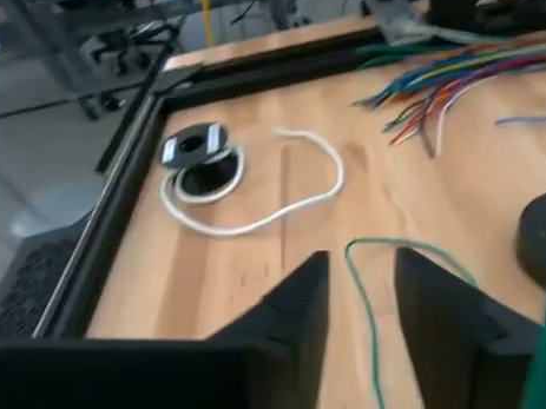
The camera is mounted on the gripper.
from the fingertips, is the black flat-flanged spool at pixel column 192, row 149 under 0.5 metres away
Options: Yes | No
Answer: Yes
